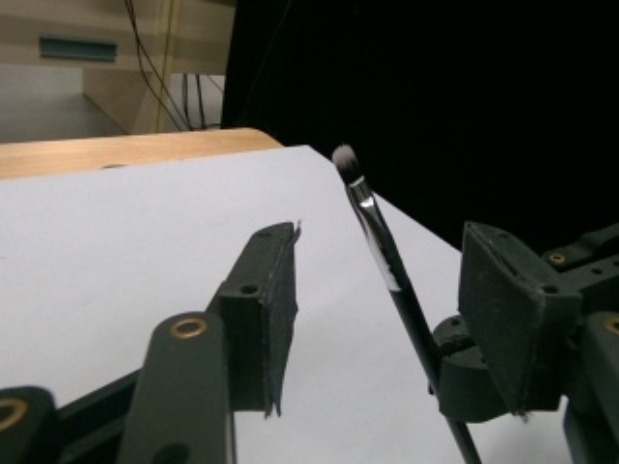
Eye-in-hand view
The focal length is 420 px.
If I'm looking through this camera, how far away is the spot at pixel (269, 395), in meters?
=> 0.081
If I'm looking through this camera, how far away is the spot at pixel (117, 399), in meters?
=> 0.069
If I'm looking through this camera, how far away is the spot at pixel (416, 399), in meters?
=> 0.283
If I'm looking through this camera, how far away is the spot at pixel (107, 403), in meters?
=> 0.068
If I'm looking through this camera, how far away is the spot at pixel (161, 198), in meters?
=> 0.390
